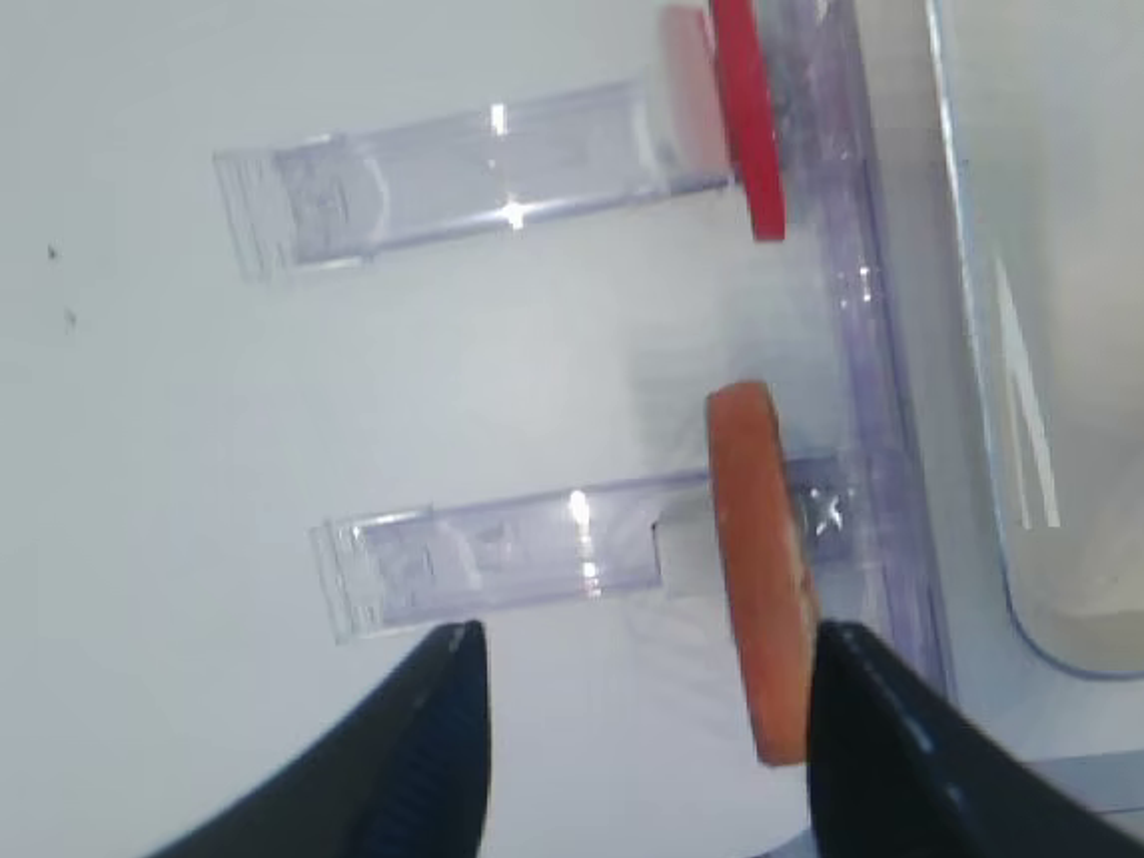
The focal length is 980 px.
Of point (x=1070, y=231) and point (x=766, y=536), point (x=766, y=536) is higher.
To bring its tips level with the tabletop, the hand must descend 17.5 cm.
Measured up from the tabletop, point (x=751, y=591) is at 9.8 cm.
